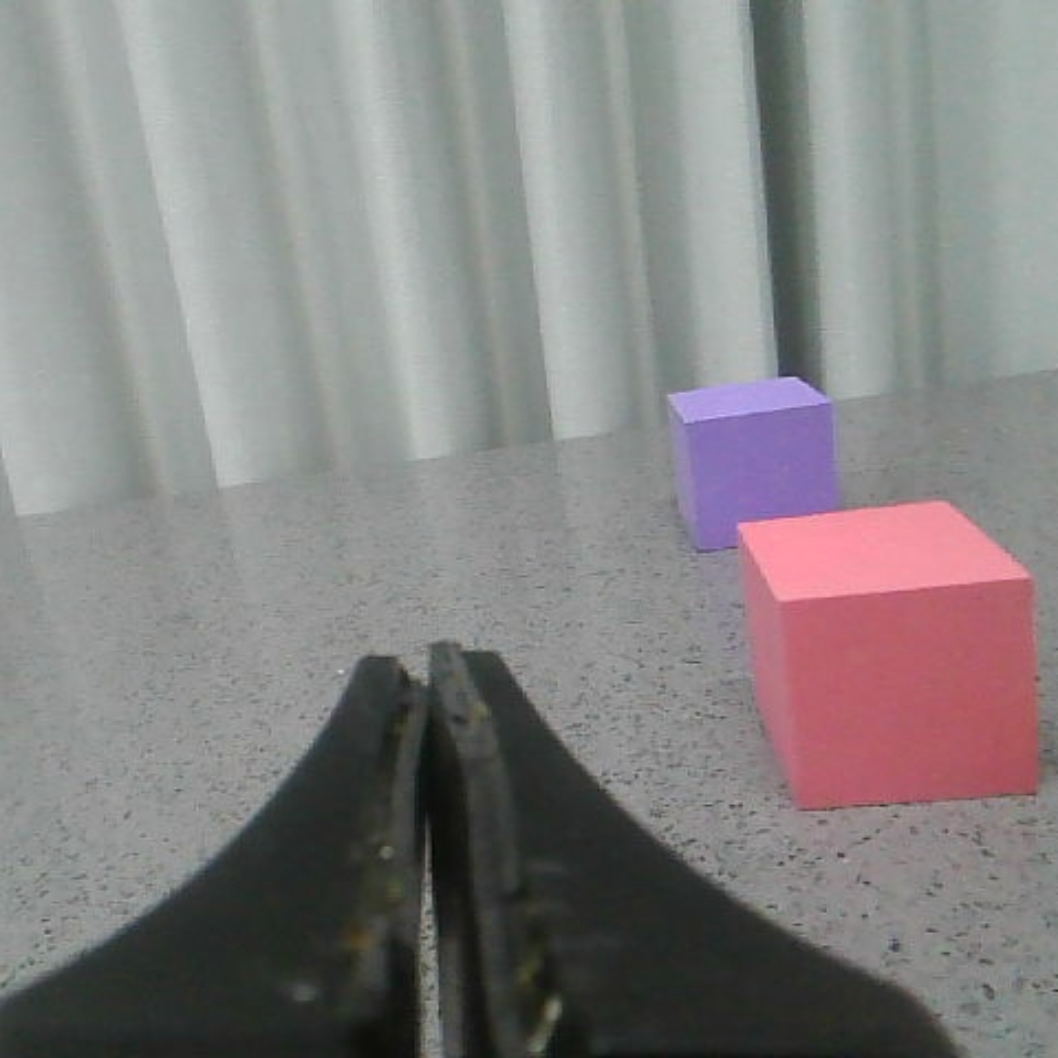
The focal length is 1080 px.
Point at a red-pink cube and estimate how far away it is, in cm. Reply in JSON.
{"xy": [889, 616], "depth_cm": 27.1}
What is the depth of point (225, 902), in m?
0.070
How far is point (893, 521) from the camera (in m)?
0.312
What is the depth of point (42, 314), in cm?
71.5
